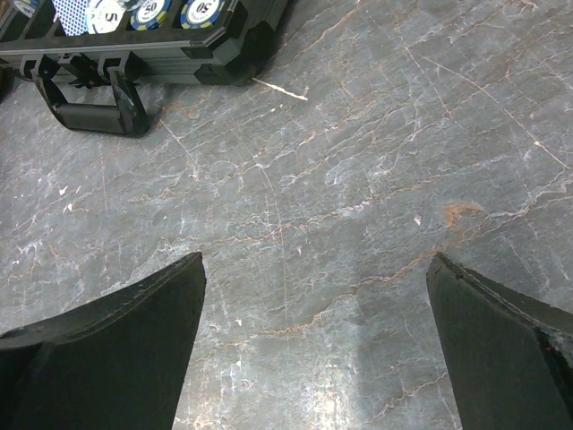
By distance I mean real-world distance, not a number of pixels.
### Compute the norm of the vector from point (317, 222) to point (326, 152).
~4.8 cm

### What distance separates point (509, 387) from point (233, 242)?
~20.2 cm

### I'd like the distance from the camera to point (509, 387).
~8.1 cm

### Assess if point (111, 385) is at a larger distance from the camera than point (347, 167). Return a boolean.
False

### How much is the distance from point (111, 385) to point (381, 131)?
~20.1 cm

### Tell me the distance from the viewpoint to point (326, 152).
~25.2 cm

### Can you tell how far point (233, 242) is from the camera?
~26.4 cm

